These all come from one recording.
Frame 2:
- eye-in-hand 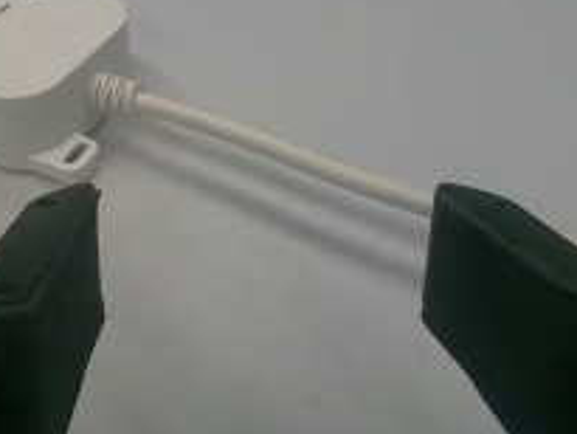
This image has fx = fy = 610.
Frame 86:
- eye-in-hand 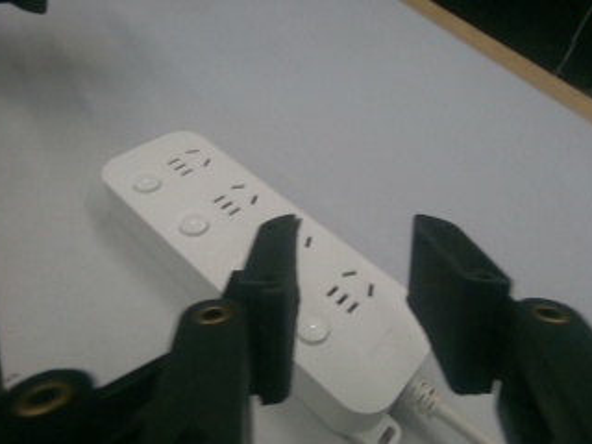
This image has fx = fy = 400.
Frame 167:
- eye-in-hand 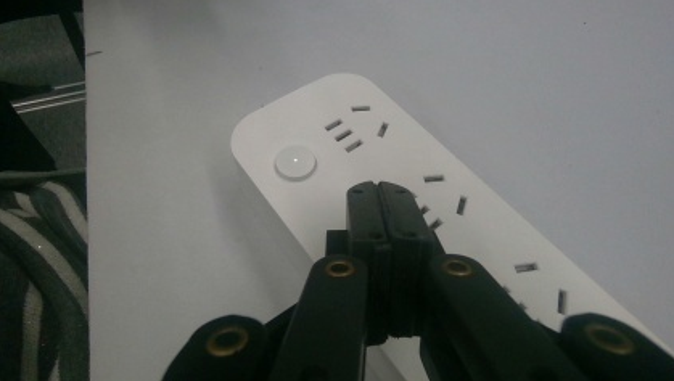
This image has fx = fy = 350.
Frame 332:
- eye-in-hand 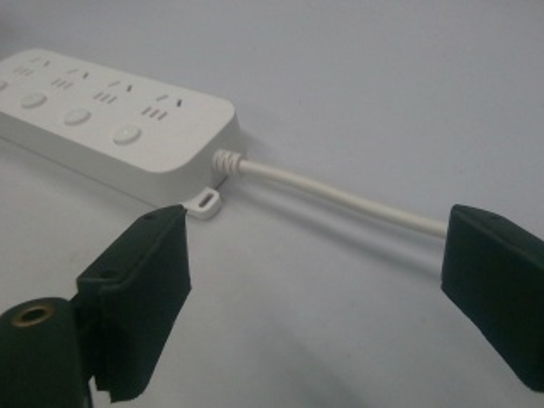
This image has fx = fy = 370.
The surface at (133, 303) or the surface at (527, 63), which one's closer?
the surface at (133, 303)
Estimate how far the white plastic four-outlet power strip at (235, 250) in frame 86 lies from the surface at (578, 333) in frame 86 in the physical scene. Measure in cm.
16.6cm
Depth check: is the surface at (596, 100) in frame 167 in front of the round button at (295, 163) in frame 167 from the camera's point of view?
no
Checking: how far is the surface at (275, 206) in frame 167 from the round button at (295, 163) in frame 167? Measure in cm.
1.8cm
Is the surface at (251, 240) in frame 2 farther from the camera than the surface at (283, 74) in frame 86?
no
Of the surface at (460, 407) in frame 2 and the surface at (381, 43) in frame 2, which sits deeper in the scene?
the surface at (381, 43) in frame 2
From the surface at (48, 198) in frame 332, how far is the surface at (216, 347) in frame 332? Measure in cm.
14.6cm
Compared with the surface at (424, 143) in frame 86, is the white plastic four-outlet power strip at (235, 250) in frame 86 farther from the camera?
no
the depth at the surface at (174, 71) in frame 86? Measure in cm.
37.8cm
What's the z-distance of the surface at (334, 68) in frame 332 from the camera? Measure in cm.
29.2cm
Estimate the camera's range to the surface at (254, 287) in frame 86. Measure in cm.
7.3cm
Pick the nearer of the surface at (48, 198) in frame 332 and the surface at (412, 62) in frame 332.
the surface at (48, 198) in frame 332
